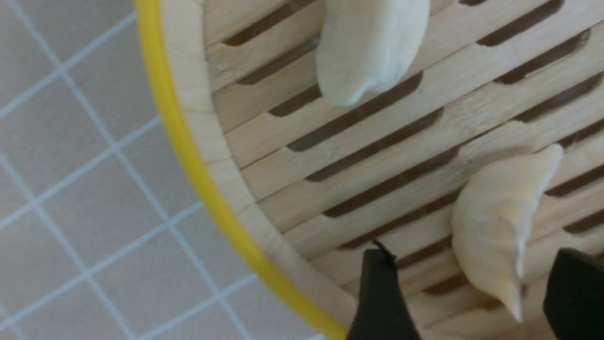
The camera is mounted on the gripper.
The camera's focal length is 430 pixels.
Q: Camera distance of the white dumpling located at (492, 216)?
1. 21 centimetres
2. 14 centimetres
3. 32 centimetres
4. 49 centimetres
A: 2. 14 centimetres
